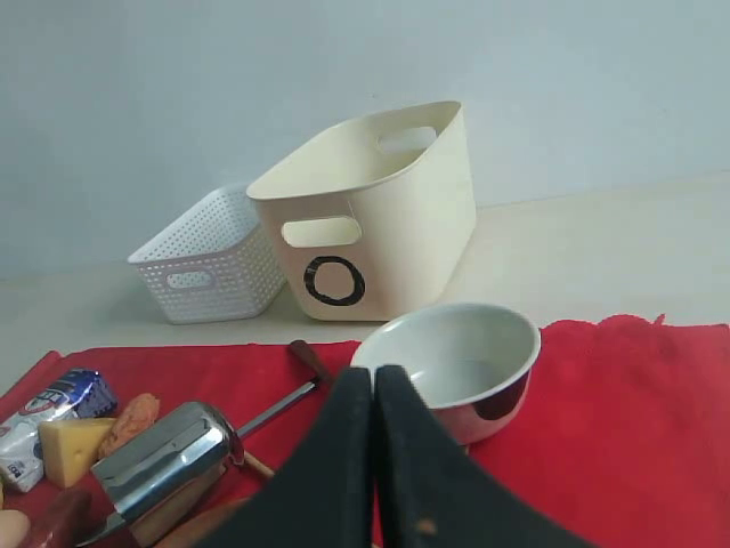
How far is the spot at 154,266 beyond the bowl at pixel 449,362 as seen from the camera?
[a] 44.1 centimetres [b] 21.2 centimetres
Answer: [b] 21.2 centimetres
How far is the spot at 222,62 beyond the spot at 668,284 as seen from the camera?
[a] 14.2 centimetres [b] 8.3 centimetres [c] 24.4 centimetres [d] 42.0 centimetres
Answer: [c] 24.4 centimetres
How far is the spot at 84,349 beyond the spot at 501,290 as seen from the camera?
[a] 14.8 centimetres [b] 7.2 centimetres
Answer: [a] 14.8 centimetres
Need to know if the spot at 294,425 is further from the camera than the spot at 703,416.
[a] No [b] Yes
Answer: [b] Yes
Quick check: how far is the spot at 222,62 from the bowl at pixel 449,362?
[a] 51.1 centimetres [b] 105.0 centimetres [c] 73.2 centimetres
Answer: [a] 51.1 centimetres
